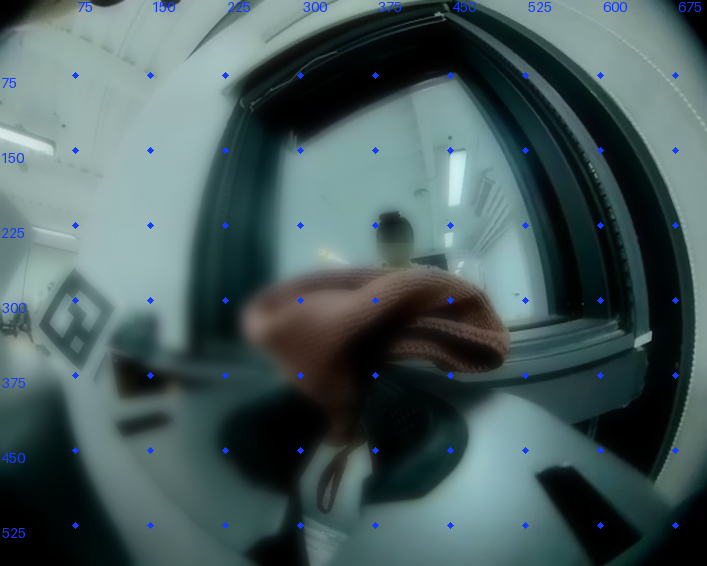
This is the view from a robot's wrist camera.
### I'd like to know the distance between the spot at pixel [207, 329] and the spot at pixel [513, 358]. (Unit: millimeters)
518 mm

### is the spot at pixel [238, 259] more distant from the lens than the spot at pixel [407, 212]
no

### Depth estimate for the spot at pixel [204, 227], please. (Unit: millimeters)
372 mm

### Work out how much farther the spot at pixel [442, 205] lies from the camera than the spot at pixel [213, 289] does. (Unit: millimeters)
2643 mm

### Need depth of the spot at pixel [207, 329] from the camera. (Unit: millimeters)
349 mm

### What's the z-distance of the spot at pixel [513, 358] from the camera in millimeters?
152 mm

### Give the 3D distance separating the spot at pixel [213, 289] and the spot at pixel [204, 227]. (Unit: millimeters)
156 mm

